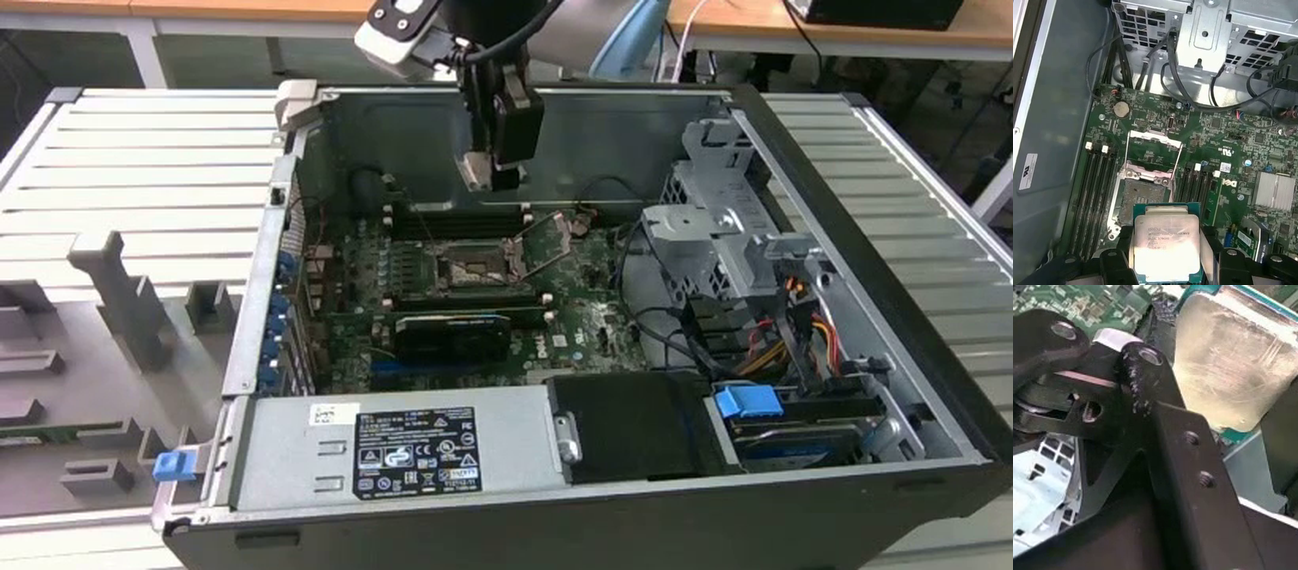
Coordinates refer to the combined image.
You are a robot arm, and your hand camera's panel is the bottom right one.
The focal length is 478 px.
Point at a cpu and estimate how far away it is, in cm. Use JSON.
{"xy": [1238, 350], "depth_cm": 14.3}
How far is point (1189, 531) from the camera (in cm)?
6.8
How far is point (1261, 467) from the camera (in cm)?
31.9
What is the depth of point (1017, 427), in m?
0.10
